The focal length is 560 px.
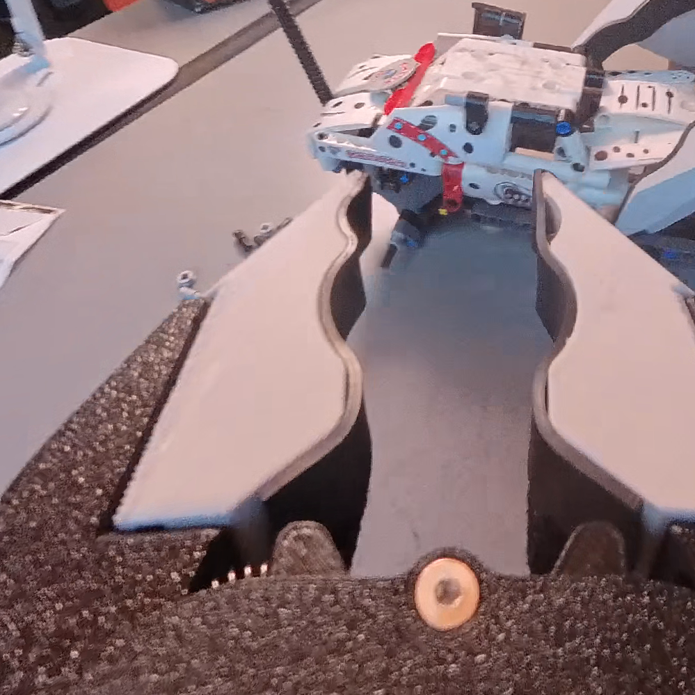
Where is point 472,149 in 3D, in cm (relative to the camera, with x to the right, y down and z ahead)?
(4.7, -7.5, 19.9)

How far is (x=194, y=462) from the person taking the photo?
77mm

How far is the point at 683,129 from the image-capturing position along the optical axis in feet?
0.59

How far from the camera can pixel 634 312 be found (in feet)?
0.28

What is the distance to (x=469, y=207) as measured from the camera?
235mm

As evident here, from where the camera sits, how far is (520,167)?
19.5 centimetres

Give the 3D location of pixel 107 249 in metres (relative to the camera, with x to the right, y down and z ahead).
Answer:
(-0.123, -0.056, 0.326)

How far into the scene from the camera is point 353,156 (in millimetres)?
222

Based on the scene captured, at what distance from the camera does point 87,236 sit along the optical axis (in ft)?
1.10

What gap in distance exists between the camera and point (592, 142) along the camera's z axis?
0.19 m

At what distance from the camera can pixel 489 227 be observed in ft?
0.88

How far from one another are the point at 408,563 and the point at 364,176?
0.13m

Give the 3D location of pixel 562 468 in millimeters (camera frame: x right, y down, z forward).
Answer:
(28, 15, 72)
